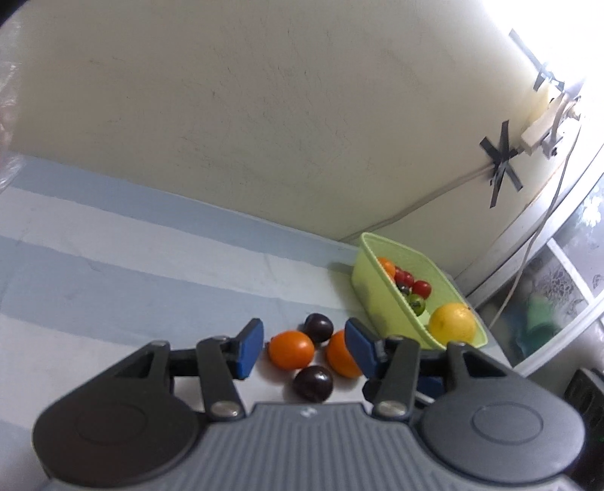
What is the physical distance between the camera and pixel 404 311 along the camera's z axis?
0.777 feet

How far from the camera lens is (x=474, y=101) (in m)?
0.279

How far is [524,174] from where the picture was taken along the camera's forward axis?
426 millimetres

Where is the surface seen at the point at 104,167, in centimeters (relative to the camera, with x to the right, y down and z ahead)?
(-19.6, -8.7, 20.9)

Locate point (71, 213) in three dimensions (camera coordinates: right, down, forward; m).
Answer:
(-0.182, -0.034, 0.157)

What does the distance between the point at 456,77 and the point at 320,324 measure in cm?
31.8

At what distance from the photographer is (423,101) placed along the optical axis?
26.8cm

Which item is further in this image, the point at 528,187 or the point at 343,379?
the point at 528,187

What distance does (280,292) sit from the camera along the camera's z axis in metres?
0.239

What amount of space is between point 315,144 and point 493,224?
474 mm

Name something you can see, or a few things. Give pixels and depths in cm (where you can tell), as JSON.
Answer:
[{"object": "green basket", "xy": [378, 298], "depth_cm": 27.4}, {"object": "window", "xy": [566, 264]}]

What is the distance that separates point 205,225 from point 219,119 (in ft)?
0.327

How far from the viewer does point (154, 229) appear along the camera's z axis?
8.05 inches

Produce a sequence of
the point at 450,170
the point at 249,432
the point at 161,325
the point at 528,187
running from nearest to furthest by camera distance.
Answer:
1. the point at 249,432
2. the point at 161,325
3. the point at 450,170
4. the point at 528,187

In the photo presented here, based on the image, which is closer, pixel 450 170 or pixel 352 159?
pixel 352 159

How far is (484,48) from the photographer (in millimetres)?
219

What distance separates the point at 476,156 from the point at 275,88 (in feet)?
1.050

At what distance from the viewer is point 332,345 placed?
19.9cm
